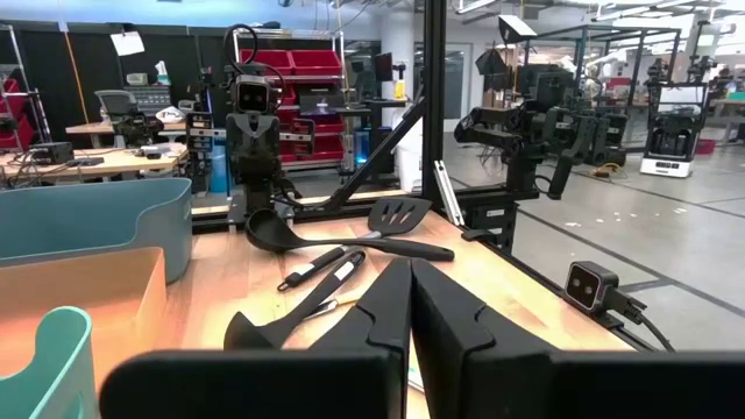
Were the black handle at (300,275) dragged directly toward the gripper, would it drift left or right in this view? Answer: Right
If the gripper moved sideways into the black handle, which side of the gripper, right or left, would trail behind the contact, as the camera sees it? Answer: Right
